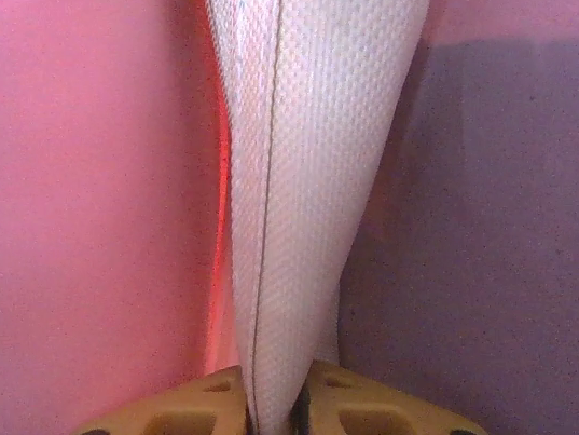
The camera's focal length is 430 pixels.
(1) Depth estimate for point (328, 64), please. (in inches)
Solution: Roughly 2.3 inches
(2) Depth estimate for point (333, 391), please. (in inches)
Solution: Roughly 3.0 inches
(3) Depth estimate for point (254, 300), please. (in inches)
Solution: Roughly 2.6 inches
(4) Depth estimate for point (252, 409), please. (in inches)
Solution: Roughly 2.8 inches
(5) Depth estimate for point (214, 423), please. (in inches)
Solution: Roughly 2.7 inches
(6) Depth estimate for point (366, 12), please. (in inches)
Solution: Roughly 2.2 inches
